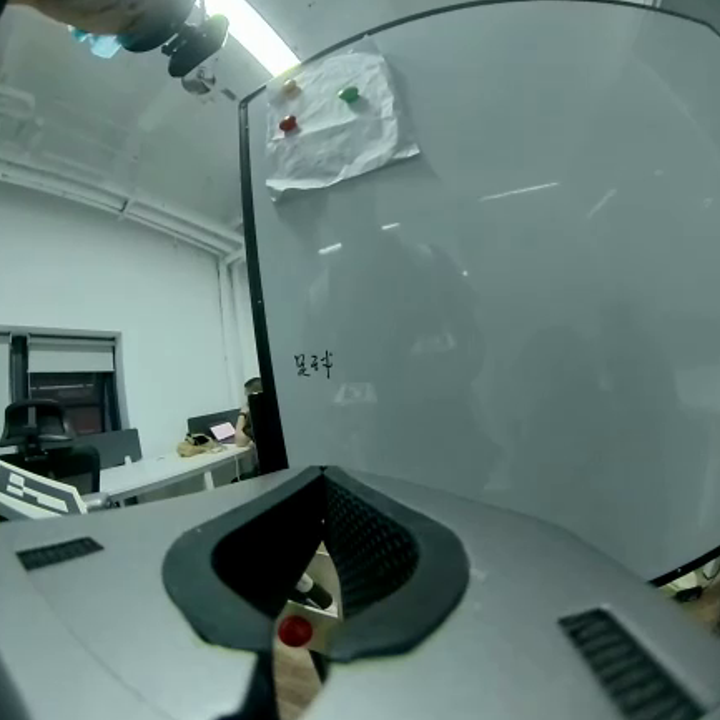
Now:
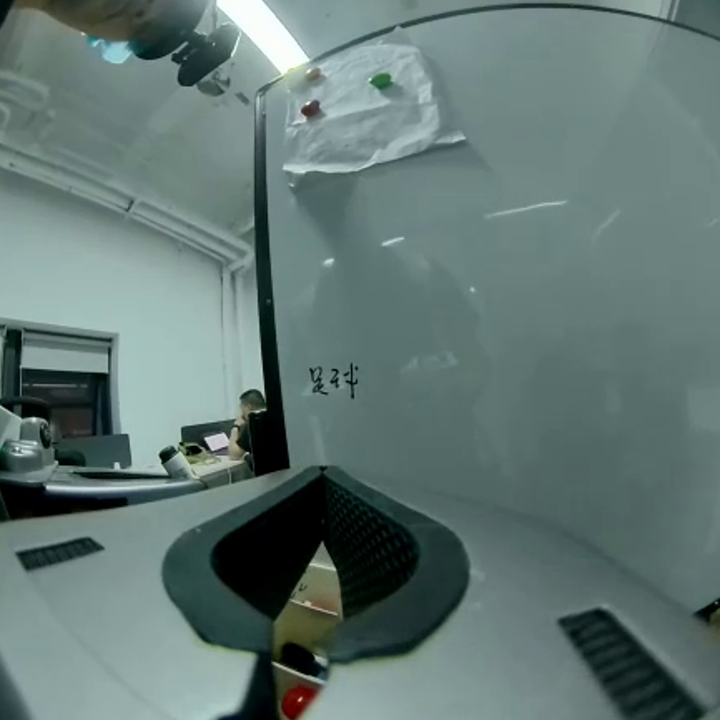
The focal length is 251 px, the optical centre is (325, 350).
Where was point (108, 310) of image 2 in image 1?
[109, 308]
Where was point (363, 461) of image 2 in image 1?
[339, 428]
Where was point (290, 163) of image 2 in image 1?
[271, 179]
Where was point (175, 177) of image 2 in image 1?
[166, 174]
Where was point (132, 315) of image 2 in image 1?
[132, 312]
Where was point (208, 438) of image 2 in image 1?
[214, 427]
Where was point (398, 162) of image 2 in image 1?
[363, 176]
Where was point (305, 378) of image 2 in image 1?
[292, 365]
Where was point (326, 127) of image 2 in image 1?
[301, 143]
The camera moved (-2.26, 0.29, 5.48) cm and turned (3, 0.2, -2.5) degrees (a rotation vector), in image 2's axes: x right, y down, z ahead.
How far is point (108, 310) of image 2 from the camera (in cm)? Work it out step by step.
In image 1: (109, 308)
Lens distortion: too large to triangulate
Depth by eye ~ 162.3 cm
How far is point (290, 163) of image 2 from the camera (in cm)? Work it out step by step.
In image 1: (271, 179)
Lens distortion: too large to triangulate
Depth by eye ~ 27.3 cm
